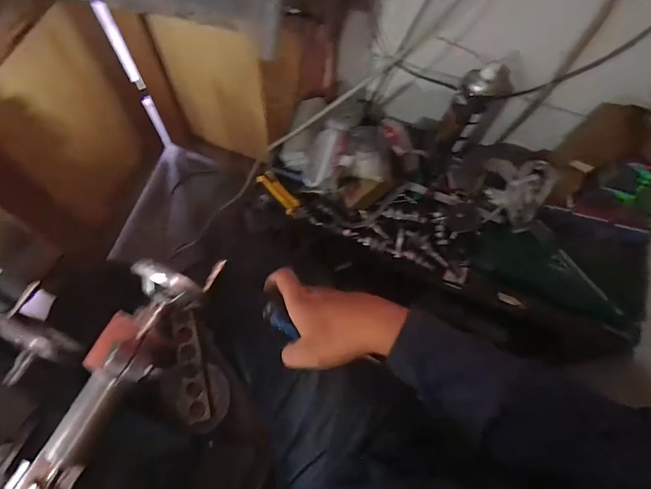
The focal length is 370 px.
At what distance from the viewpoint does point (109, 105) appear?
1050mm

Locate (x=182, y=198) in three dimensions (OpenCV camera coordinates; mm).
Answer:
(-537, -173, 1348)

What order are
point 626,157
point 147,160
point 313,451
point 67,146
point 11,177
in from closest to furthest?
point 313,451, point 626,157, point 11,177, point 67,146, point 147,160

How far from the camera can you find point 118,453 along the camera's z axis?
87.6 centimetres

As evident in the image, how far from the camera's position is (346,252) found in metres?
0.855

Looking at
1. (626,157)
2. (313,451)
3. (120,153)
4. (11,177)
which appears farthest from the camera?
(120,153)

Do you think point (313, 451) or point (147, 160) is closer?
point (313, 451)

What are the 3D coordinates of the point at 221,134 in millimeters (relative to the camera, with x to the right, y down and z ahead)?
(-364, -383, 1269)

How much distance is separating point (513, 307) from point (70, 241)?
1.143m

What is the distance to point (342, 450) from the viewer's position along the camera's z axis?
454mm

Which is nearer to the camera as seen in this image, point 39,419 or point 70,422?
point 70,422

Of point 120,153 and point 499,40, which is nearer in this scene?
point 499,40

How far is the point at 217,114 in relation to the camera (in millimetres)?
1194

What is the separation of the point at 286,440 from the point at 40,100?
971mm

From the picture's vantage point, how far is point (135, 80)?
1137mm

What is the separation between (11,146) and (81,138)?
0.193 metres

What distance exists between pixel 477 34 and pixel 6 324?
0.849 metres

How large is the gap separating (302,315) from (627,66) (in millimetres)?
653

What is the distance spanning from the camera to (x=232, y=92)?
1.064 metres

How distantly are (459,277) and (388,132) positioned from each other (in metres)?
0.298

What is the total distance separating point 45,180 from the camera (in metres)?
0.927

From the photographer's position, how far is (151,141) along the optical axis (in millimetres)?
1320

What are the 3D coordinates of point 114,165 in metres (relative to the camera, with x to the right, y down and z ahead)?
(-0.675, -0.252, 1.127)
